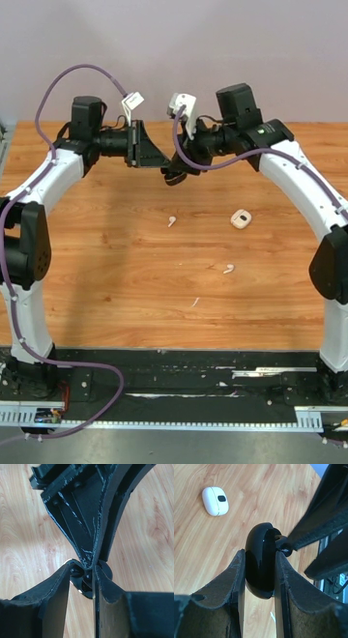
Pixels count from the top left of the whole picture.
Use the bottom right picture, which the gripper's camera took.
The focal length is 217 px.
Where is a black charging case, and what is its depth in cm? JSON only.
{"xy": [261, 542], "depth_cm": 14.3}
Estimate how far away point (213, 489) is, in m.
0.384
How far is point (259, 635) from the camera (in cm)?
39.6
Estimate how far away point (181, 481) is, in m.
0.368
